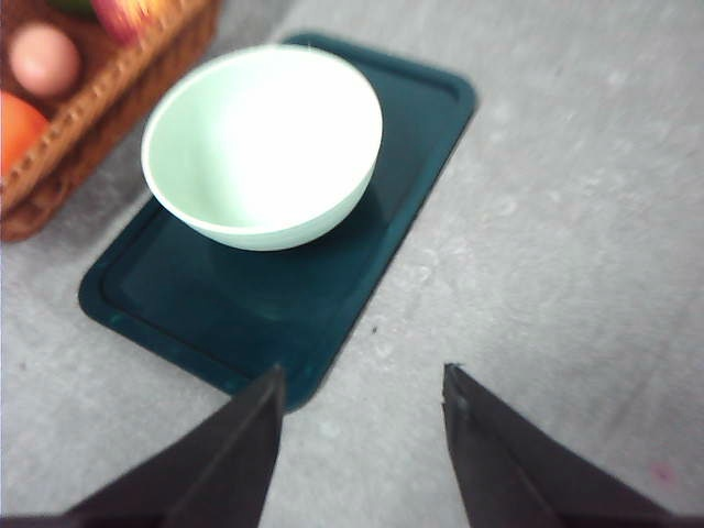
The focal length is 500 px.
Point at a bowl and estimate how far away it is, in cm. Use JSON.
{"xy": [260, 145], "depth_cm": 33.1}
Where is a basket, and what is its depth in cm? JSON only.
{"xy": [125, 79], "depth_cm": 32.0}
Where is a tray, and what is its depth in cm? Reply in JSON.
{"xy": [228, 312], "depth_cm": 29.5}
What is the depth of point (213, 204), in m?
0.31
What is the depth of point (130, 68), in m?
0.32
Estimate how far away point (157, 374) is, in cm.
28.4
